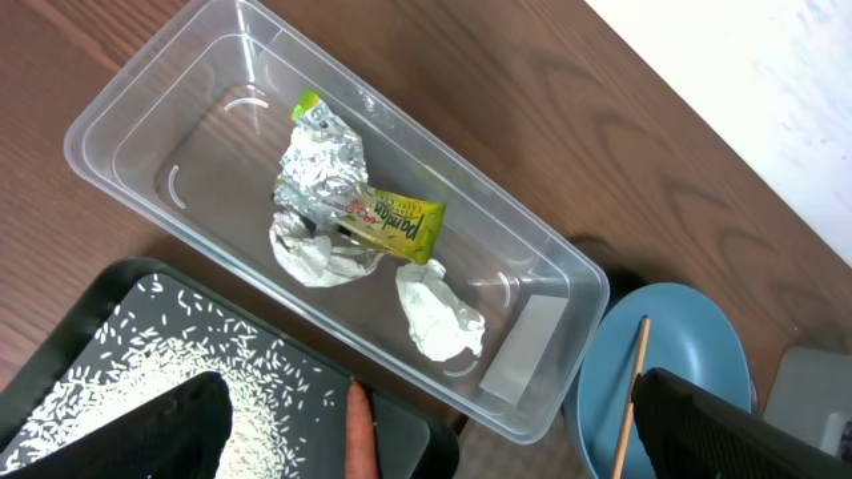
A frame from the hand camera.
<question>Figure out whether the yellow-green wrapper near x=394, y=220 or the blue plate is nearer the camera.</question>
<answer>yellow-green wrapper</answer>
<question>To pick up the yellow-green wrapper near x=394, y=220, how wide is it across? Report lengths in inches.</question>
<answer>2.7</answer>
